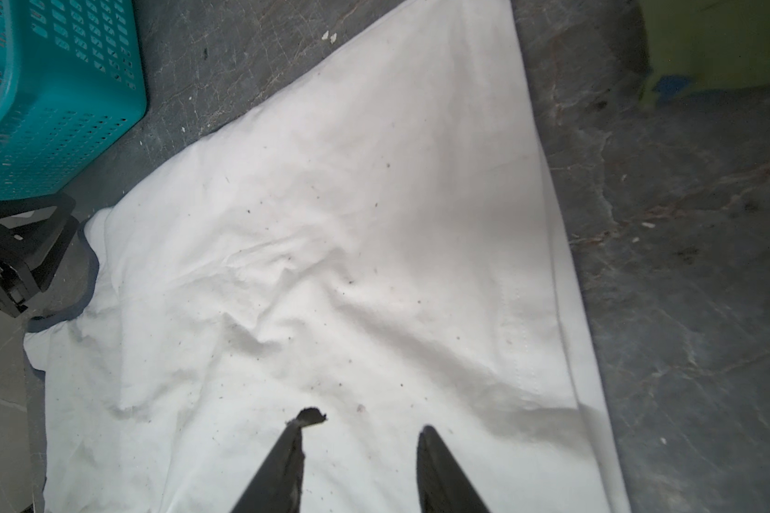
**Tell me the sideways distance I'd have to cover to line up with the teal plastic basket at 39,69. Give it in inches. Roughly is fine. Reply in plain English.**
Laterally, the teal plastic basket at 39,69 lies away from the gripper tips by 9in left.

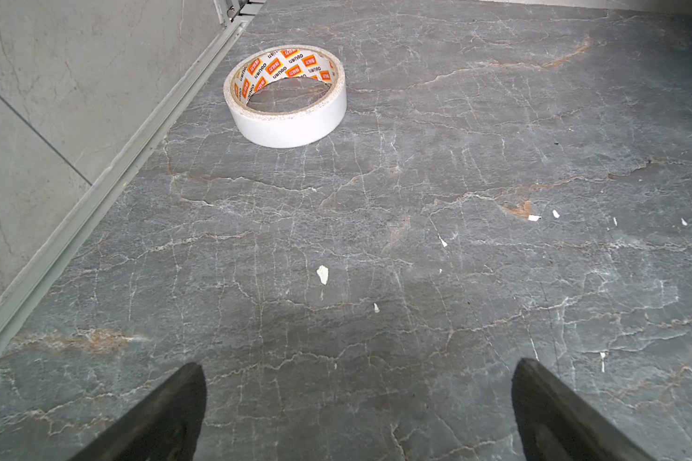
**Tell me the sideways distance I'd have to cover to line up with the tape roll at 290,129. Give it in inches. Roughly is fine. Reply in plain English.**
Laterally, the tape roll at 290,129 lies away from the gripper tips by 2in left.

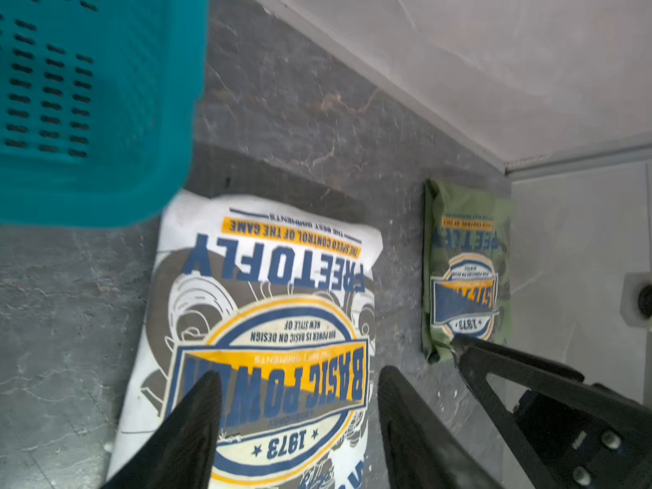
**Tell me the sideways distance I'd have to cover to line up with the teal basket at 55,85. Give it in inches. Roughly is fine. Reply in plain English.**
Laterally, the teal basket at 55,85 lies away from the gripper tips by 6in left.

